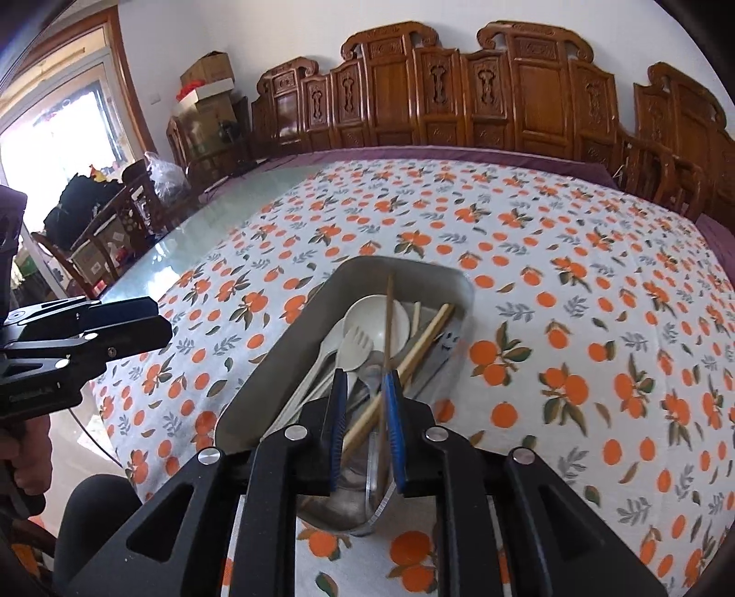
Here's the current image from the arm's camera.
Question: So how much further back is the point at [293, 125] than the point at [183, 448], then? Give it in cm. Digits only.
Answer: 122.8

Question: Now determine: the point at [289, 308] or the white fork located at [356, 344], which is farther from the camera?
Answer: point at [289, 308]

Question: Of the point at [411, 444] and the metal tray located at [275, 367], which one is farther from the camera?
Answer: metal tray located at [275, 367]

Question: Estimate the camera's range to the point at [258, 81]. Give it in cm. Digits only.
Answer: 133.2

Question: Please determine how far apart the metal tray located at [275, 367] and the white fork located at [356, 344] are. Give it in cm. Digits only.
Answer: 6.8

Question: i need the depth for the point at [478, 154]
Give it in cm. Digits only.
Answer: 94.4

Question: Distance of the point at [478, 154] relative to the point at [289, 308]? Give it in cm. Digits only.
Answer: 103.6

